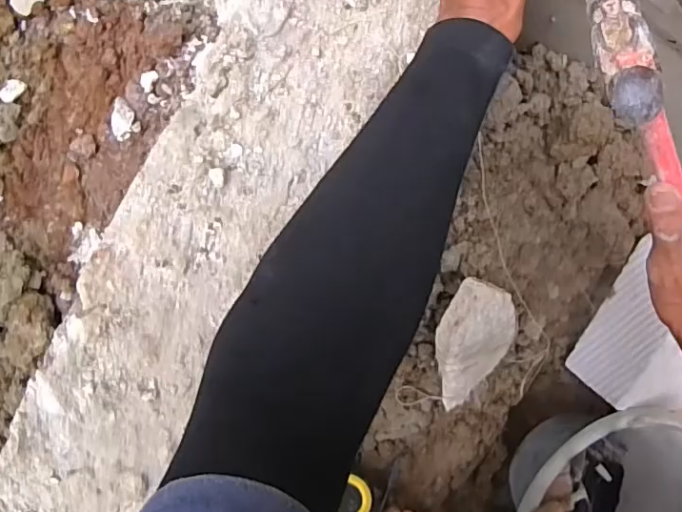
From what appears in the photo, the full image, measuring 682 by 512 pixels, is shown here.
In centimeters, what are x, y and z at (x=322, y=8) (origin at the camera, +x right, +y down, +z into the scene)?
(-1.4, -15.8, 35.4)

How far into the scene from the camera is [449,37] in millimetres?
313

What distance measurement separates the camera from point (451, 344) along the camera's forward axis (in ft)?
1.704

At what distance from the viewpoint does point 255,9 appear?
0.346 metres

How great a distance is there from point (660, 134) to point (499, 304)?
0.278 metres

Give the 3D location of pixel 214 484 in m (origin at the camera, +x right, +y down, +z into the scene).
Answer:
(-0.052, 0.091, 0.216)

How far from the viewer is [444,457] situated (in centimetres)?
63.4

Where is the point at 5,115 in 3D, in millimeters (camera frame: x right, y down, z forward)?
(-340, -127, 504)

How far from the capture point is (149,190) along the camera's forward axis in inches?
14.19

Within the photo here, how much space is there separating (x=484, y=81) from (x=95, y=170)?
371mm

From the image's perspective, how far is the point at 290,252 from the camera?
284 mm

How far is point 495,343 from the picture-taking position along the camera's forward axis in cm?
55.4

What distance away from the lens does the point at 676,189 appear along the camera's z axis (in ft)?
0.981

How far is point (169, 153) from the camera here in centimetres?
35.8
